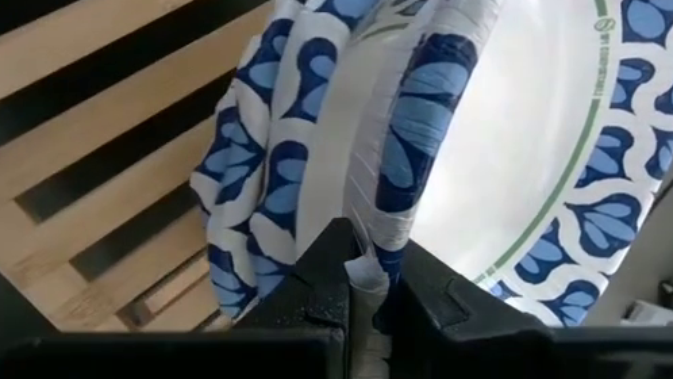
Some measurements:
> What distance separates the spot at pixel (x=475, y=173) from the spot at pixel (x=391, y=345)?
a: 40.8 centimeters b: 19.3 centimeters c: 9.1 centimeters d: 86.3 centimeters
c
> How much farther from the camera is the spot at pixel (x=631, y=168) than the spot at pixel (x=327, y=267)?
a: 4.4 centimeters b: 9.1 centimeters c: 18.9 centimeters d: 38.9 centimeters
b
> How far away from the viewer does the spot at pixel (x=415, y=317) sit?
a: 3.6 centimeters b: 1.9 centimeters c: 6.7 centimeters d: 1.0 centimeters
c
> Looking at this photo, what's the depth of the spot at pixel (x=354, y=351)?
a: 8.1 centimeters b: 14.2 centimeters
a
